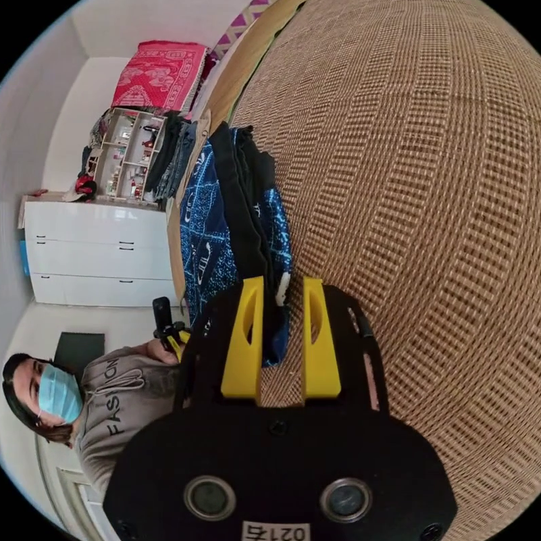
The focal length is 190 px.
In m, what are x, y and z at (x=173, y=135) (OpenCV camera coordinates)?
(-0.420, -0.572, 0.649)

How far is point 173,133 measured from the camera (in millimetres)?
641

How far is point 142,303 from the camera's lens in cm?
251.4

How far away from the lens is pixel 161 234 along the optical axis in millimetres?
2324

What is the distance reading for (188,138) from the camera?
656mm

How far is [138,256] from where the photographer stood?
2273 millimetres

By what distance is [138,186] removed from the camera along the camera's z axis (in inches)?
89.21

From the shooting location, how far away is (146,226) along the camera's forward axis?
2.17 meters

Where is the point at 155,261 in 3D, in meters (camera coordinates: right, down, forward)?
(-1.604, -0.146, 2.415)

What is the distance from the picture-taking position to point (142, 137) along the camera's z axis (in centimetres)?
196.8

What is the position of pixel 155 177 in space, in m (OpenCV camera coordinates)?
(-0.560, -0.446, 0.781)

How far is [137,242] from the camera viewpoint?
7.185 ft
